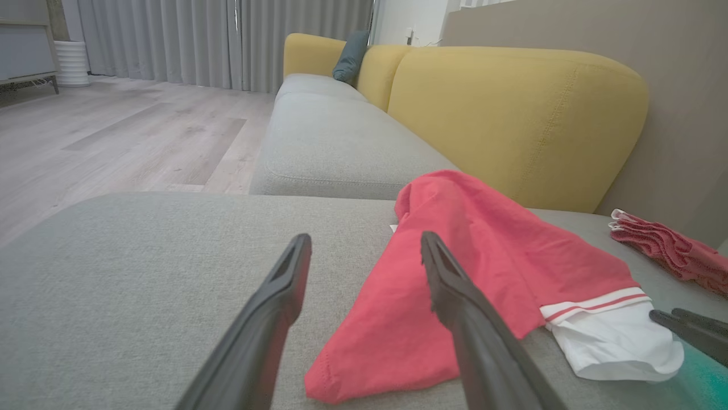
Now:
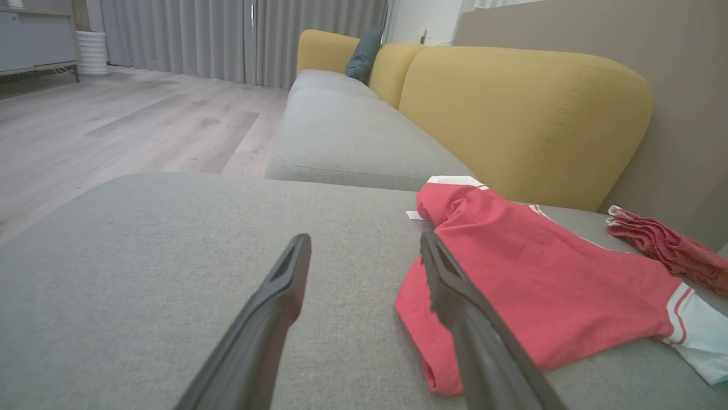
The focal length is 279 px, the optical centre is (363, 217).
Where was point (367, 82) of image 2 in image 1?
[355, 85]
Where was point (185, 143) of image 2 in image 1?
[168, 154]
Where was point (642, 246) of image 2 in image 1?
[650, 252]
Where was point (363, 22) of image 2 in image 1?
[349, 24]
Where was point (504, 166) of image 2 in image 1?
[499, 169]
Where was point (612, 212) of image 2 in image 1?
[615, 216]
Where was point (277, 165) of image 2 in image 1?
[261, 177]
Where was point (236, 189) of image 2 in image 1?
[213, 210]
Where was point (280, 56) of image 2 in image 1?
[266, 60]
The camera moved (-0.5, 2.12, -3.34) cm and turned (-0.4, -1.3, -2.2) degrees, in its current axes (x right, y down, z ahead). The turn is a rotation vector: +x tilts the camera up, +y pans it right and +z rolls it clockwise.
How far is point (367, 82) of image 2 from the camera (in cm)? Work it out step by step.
In image 1: (355, 85)
Lens distortion: small
Without the rotation = (355, 85) rotated by (0.4, 1.3, 2.2) degrees = (366, 83)
Shift in x = 366 - 367 = -1 px, too small to triangulate
Estimated depth ≈ 235.4 cm
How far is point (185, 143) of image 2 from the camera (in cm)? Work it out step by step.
In image 1: (168, 154)
Lens distortion: small
Without the rotation = (168, 154) rotated by (0.4, 1.3, 2.2) degrees = (180, 146)
Shift in x = 180 - 185 = -5 px, too small to triangulate
Estimated depth ≈ 143.9 cm
